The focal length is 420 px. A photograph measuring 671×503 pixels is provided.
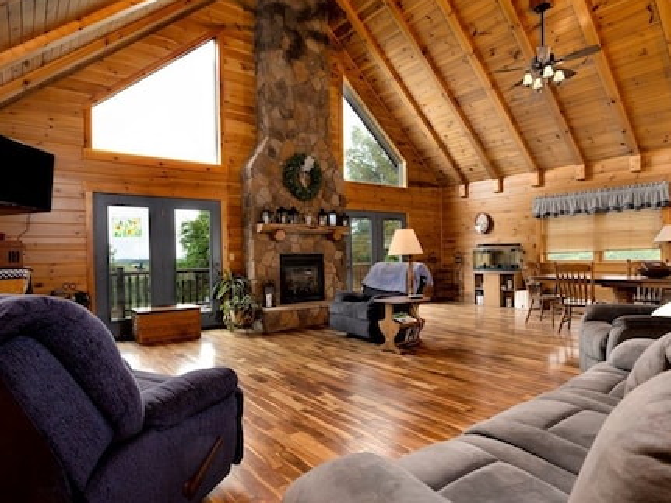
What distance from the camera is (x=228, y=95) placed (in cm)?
675

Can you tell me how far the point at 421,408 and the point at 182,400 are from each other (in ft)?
6.31

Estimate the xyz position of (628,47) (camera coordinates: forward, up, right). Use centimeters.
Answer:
(602, 274, 392)

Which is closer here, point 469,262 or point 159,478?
point 159,478

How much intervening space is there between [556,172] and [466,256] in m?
2.44

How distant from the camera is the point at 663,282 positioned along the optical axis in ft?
17.1

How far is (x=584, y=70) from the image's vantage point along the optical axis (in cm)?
654

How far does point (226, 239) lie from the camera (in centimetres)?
656

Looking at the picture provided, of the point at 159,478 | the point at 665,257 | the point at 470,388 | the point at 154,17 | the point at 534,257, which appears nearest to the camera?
the point at 159,478

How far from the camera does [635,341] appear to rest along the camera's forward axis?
2267 mm

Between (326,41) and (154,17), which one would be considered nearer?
(154,17)

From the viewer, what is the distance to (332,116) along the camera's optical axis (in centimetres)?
820

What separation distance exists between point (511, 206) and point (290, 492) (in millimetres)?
8989

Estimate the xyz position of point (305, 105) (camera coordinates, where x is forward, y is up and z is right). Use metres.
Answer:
(7.25, 2.48, -0.53)

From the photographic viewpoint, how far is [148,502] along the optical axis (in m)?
1.51

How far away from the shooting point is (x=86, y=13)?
3.65 meters

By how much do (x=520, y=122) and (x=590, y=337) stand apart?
221 inches

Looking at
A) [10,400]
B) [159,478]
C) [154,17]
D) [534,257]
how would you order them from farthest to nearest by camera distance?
[534,257] → [154,17] → [159,478] → [10,400]

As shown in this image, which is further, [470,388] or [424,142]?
[424,142]

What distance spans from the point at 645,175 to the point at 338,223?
5.17m

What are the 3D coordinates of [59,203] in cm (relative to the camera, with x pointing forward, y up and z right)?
(524, 62, -355)

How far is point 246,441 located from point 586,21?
6403mm

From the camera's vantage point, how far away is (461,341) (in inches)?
208
